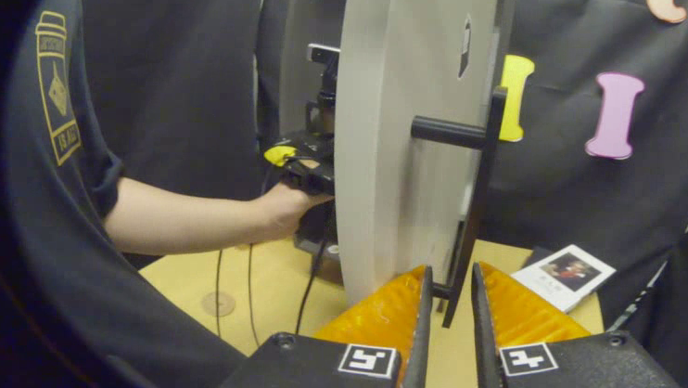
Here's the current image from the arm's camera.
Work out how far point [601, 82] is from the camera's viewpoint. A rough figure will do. 49 centimeters.
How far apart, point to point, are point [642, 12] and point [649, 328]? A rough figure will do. 120 centimeters.
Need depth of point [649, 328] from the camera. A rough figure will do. 50 centimeters.
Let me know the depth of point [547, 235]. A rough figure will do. 74 centimeters.
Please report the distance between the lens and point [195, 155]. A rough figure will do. 102 centimeters.
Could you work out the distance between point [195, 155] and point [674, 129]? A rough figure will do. 157 centimeters.
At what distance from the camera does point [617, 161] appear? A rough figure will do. 54 centimeters.
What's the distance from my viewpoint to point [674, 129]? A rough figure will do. 39 centimeters.
